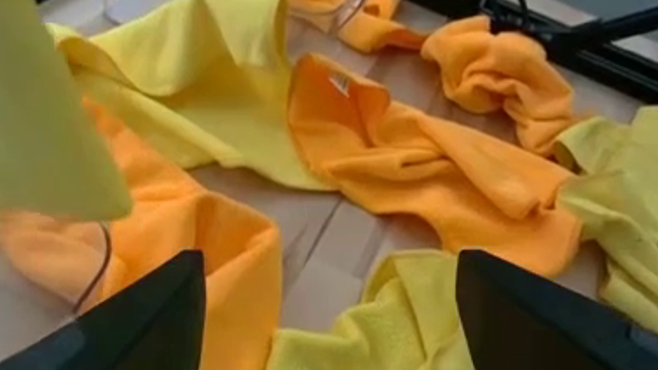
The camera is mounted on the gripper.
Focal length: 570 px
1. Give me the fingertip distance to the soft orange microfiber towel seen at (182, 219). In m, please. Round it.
Straight-line range from the fingertips to the soft orange microfiber towel seen at (182, 219): 0.26 metres.
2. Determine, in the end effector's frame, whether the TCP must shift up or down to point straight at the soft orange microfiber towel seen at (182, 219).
In the gripper's own frame, the vertical direction toward the soft orange microfiber towel seen at (182, 219) is down.
